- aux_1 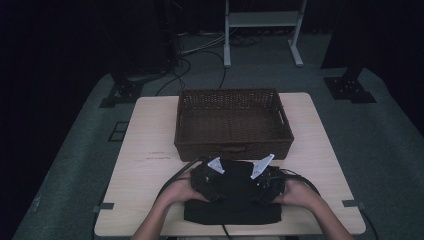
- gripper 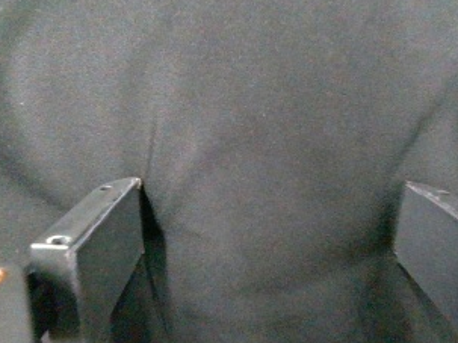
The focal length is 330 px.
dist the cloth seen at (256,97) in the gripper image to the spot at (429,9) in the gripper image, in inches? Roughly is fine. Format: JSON {"result_in": 3}
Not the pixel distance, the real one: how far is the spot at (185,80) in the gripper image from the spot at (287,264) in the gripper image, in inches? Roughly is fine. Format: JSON {"result_in": 3}
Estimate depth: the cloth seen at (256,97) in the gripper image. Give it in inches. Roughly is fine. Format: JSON {"result_in": 5}
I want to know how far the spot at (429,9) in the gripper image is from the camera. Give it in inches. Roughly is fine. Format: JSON {"result_in": 5}
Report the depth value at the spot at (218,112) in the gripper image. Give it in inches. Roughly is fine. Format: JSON {"result_in": 5}
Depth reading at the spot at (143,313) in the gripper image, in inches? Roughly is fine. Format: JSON {"result_in": 4}
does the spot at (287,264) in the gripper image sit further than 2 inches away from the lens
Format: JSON {"result": true}
